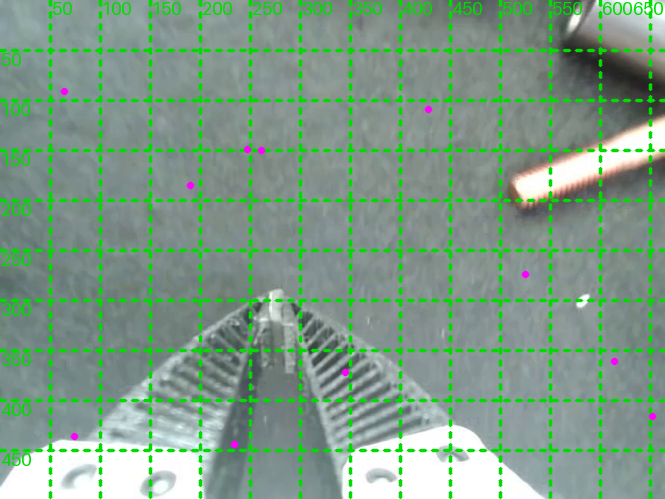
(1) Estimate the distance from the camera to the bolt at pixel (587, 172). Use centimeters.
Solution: 13 cm.
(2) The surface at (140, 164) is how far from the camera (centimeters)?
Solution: 13 cm.
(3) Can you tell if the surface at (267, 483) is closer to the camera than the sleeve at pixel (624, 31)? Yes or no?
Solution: No.
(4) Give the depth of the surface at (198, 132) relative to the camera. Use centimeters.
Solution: 13 cm.
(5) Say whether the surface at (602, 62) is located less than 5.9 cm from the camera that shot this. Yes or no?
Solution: No.
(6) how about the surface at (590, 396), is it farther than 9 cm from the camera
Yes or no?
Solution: Yes.
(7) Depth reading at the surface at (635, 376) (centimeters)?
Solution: 13 cm.
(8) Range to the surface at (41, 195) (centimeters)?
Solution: 13 cm.
